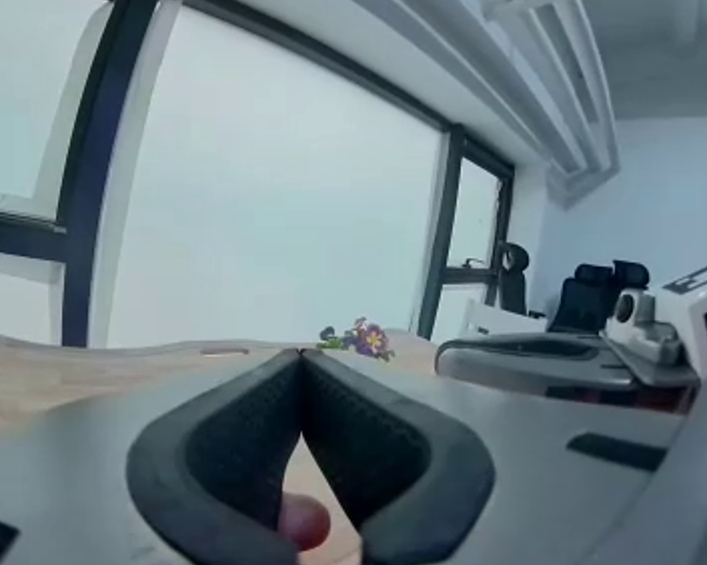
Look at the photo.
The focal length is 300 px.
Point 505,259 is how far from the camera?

162.5 cm

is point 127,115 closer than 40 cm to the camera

nope

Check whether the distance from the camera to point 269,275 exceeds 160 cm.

nope

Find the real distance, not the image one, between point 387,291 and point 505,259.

67.0 cm

